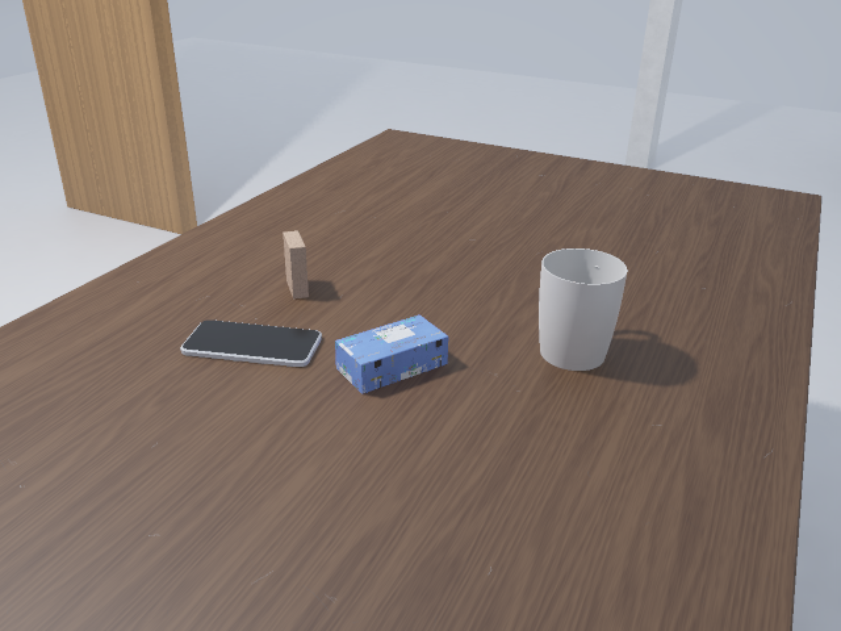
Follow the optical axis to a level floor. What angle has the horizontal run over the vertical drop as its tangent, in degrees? ~61 deg
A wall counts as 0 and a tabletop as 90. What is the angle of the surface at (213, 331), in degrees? ~90 deg
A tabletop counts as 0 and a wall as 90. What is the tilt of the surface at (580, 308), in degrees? ~88 deg
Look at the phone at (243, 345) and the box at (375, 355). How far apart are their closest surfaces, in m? ~0.03 m
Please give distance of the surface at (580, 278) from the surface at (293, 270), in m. ~0.35 m
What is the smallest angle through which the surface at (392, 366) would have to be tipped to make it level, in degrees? ~90 deg
